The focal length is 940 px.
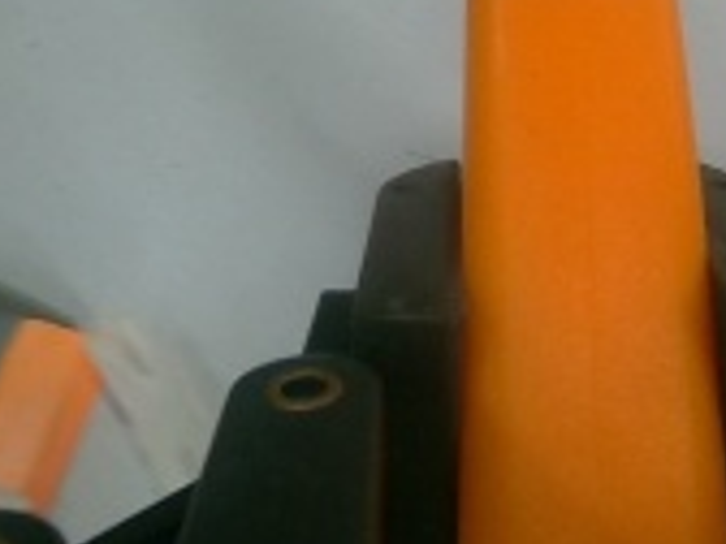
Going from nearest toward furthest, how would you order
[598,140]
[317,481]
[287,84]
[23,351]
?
[317,481]
[598,140]
[23,351]
[287,84]

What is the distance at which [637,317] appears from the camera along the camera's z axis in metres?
0.080

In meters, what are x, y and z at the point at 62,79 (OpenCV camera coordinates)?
(-0.066, -0.043, 0.215)

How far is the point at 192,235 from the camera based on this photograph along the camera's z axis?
190mm

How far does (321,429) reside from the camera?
0.069m

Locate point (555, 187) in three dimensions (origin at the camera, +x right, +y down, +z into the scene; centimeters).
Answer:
(1.8, -0.8, 8.6)

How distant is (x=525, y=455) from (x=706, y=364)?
1.8cm

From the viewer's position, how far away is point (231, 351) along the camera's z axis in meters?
0.176

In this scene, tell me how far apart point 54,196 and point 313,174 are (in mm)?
53

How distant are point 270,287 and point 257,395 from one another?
109mm

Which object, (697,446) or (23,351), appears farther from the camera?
(23,351)

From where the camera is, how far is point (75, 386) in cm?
17.7

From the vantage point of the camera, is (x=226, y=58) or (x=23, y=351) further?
(x=226, y=58)

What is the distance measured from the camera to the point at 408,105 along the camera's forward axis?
197mm

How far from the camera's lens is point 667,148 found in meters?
0.086

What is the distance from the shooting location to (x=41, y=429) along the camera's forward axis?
17.3 cm
